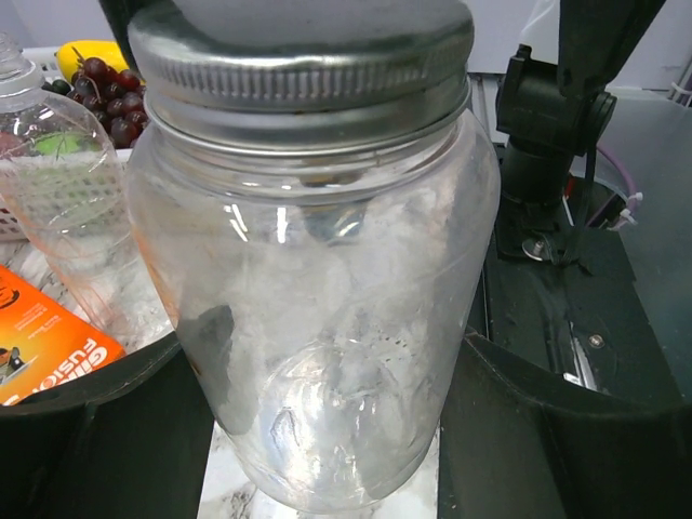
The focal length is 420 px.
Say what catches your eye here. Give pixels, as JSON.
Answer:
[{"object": "clear jar", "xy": [324, 324]}]

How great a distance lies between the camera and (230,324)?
0.068 m

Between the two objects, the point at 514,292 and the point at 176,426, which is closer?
the point at 176,426

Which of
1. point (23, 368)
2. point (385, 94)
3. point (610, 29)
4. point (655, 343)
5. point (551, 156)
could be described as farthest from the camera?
point (551, 156)

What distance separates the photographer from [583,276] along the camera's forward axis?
14.30 inches

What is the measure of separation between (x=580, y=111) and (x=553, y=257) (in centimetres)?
12.3

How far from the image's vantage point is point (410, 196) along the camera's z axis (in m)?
0.061

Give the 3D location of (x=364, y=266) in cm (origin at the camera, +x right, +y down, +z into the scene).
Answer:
(0.2, 0.0, 6.1)

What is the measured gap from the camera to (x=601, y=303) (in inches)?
13.47

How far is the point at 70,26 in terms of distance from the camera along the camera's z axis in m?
0.700

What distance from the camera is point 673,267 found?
36.9 cm

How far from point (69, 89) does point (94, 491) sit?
533 millimetres

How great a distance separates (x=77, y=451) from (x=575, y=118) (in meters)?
0.373

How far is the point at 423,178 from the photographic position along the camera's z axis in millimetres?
62

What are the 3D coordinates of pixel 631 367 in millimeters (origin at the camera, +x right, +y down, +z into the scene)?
(203, 73, 300)

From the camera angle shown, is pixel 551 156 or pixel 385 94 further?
pixel 551 156

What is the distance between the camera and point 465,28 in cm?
5.9

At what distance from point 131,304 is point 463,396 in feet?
1.009
